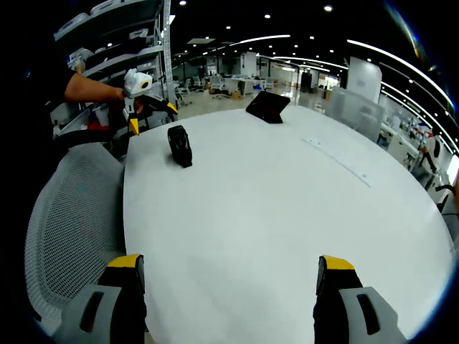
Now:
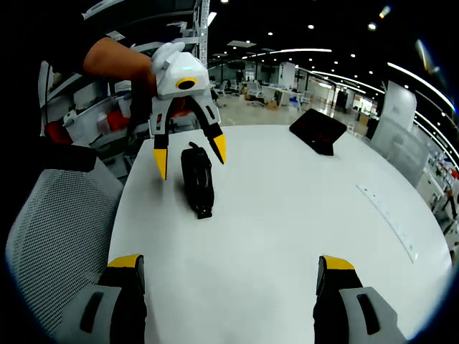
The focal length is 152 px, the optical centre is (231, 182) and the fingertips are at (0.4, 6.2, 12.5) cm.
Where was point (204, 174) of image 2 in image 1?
[184, 138]
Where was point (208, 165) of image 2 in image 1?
[185, 133]
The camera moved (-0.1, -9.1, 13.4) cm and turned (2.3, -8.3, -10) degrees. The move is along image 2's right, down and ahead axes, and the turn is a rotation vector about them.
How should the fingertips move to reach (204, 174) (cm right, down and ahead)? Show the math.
Same point in image 1: (184, 138)
Lens distortion: too large to triangulate
Depth ~ 23.4 cm
Right of the camera = (x - centre x) * depth / focal length = (204 - 231) * 23.4 / 152 = -4.2 cm
Down from the camera = (y - centre y) * depth / focal length = (174 - 182) * 23.4 / 152 = -1.2 cm
From the fingertips = (right, down, depth) - fingertips = (-4.2, -1.2, 23.4) - (0.4, 6.2, 12.5) = (-4.6, -7.4, 10.9) cm
Between the fingers? no
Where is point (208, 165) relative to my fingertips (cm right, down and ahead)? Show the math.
Same point in image 1: (185, 133)
Lens distortion: too large to triangulate
Depth ~ 23.7 cm
Right of the camera = (x - centre x) * depth / focal length = (208 - 231) * 23.7 / 152 = -3.6 cm
Down from the camera = (y - centre y) * depth / focal length = (165 - 182) * 23.7 / 152 = -2.7 cm
From the fingertips = (right, down, depth) - fingertips = (-3.6, -2.7, 23.7) - (0.4, 6.2, 12.5) = (-4.0, -8.9, 11.2) cm
Between the fingers? no
